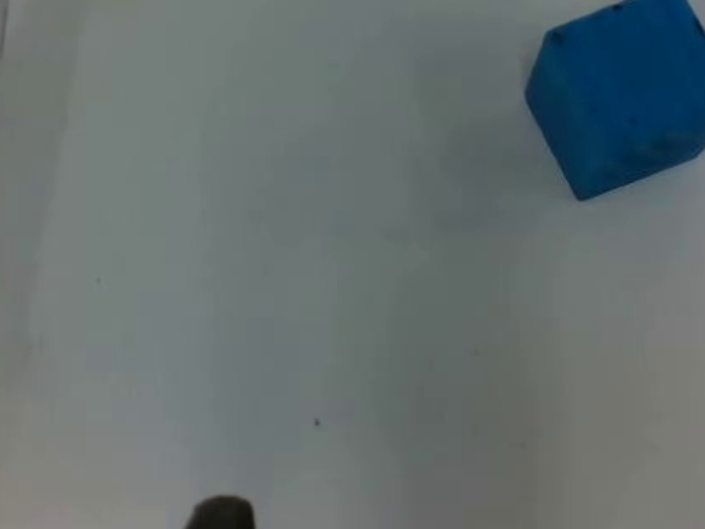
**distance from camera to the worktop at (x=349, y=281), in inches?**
15in or so.

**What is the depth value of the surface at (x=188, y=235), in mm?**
Close to 394mm.

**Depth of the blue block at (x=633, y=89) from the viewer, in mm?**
Its depth is about 353mm.

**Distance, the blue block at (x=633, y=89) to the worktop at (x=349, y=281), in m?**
Looks like 0.12m.

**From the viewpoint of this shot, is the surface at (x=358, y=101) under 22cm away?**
No.

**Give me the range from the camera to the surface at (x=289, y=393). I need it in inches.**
Looks like 15in.

